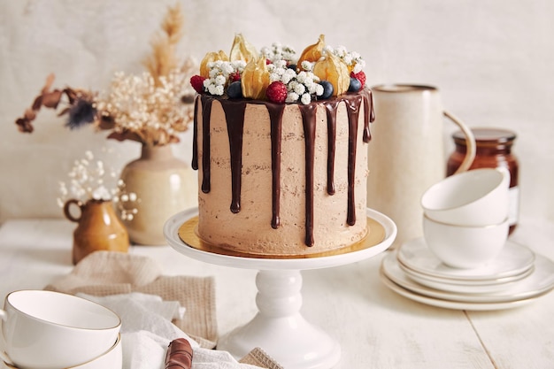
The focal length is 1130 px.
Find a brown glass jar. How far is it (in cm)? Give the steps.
Location: (491, 159)
Opposite edges: (471, 128), (518, 219)
Apparent size = √((518 − 471)² + (219 − 128)²) = 102 px
Real size ≈ 12.9 cm
Depth = focal length × real size ÷ apparent size = 1130 × 12.9 ÷ 102 = 142.9 cm
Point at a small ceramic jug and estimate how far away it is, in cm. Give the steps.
Location: (408, 153)
Opposite edges: (397, 245), (415, 86)
Apparent size = √((415 − 397)² + (245 − 86)²) = 160 px
Real size ≈ 19.9 cm
Depth = focal length × real size ÷ apparent size = 1130 × 19.9 ÷ 160 = 140.5 cm
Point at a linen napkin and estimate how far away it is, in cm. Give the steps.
Location: (147, 282)
Opposite edges: (76, 265), (214, 311)
Apparent size = √((214 − 76)² + (311 − 265)²) = 145 px
Real size ≈ 16.4 cm
Depth = focal length × real size ÷ apparent size = 1130 × 16.4 ÷ 145 = 127.8 cm
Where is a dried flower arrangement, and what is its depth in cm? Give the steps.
Location: (131, 96)
Opposite edges: (23, 132), (193, 73)
Apparent size = √((193 − 23)² + (132 − 73)²) = 180 px
Real size ≈ 22.5 cm
Depth = focal length × real size ÷ apparent size = 1130 × 22.5 ÷ 180 = 141.2 cm
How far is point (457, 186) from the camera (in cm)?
130.5
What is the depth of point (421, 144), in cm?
140.3
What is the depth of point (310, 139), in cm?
107.4
